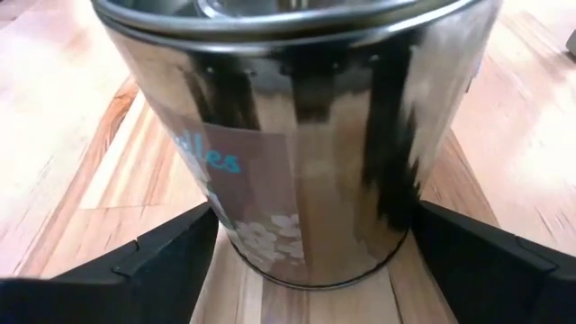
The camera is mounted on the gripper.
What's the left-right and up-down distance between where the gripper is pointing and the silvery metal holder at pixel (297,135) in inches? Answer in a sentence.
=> To face the silvery metal holder at pixel (297,135) head-on, the hand should translate 0.4 inches to the left and 1.7 inches up.
